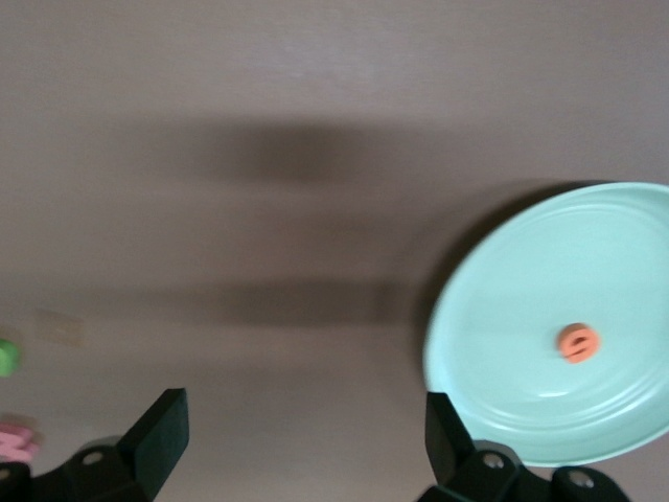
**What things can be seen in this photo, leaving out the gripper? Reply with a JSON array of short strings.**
["pale turquoise plate", "small orange piece", "pink piece", "bright green piece"]

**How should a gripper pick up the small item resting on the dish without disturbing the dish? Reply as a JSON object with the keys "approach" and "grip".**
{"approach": "come down from above without pressing on the dish", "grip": "close gently on the sides of the item"}

**Tell me if the spot at pixel x=381, y=336 is nearer to the camera than 0.2 m.**
Nope.

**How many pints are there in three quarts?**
Six pints

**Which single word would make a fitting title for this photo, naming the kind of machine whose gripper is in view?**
Robot

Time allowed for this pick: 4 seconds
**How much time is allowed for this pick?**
4 seconds

**Checking: how far is the spot at pixel x=492, y=352 from my camera right now?**
0.266 m.

**Is the green plate @ x=502, y=314 nearer than 0.1 m to the camera or not?**
Nope.

